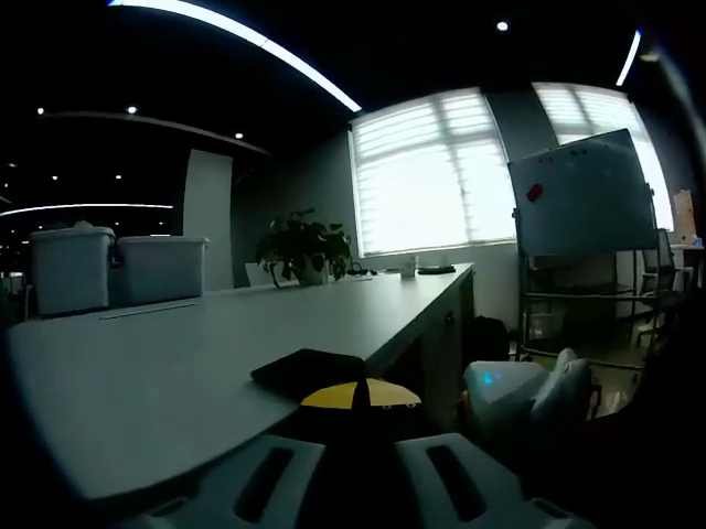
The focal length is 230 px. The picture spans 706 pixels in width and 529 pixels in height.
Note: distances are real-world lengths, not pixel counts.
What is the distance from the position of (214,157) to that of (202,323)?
11.166ft

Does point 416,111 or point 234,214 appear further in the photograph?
point 234,214

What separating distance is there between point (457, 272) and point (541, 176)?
0.89 metres

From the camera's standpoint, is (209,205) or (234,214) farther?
(234,214)

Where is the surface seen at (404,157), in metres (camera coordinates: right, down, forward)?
(0.483, -1.222, 2.324)

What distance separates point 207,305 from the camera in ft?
1.64

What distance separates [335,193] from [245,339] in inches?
108.07

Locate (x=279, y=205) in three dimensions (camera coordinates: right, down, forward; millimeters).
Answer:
(-1209, -945, 3276)

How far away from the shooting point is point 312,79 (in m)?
1.62

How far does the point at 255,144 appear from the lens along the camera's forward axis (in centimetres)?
285.0

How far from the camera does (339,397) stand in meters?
0.08

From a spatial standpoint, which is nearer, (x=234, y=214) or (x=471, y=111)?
(x=471, y=111)

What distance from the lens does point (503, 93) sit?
1.63m

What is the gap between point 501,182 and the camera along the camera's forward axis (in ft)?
5.97

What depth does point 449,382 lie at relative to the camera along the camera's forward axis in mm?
466

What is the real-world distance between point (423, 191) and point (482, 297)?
3.936ft

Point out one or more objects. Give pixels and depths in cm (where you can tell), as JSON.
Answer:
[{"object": "potted plant", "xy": [303, 250], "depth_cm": 92.6}, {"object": "desk", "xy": [166, 364]}, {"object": "whiteboard", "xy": [583, 193]}]

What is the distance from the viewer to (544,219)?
39.13 inches
